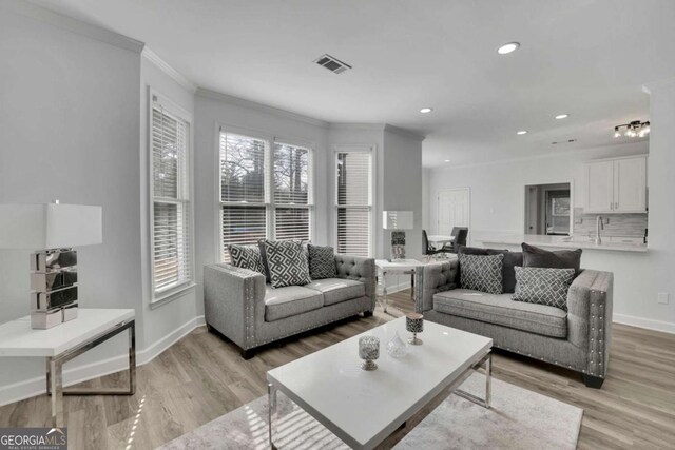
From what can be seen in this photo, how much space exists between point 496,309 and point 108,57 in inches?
150

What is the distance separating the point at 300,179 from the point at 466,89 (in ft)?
7.79

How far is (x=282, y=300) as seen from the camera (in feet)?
9.39

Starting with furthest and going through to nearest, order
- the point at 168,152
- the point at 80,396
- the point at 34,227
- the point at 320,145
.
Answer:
the point at 320,145 → the point at 168,152 → the point at 80,396 → the point at 34,227

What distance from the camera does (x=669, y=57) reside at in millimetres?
2693

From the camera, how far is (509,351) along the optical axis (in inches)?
105

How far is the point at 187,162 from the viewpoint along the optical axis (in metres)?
3.32

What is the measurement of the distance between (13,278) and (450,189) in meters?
8.68

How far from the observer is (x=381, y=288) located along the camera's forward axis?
4.80 m

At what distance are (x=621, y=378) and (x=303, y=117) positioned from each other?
4.29 m

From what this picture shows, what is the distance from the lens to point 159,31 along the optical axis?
7.68 feet

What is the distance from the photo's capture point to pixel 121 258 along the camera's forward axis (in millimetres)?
2488

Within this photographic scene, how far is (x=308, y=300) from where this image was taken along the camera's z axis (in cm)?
305

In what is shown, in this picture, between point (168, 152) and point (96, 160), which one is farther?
point (168, 152)

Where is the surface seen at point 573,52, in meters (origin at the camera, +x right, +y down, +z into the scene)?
(2.00, -1.47, 2.60)

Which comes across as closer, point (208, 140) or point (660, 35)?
point (660, 35)

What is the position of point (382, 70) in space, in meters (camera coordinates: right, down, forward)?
(0.43, -1.49, 2.93)

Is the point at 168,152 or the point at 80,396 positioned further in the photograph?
the point at 168,152

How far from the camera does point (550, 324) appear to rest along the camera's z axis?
2.39 m

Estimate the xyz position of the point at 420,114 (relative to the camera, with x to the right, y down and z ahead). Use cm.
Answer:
(114, -153, 421)

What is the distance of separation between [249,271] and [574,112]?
15.3 feet

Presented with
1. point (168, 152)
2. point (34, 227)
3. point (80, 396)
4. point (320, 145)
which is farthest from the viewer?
point (320, 145)

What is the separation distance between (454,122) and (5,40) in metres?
4.71
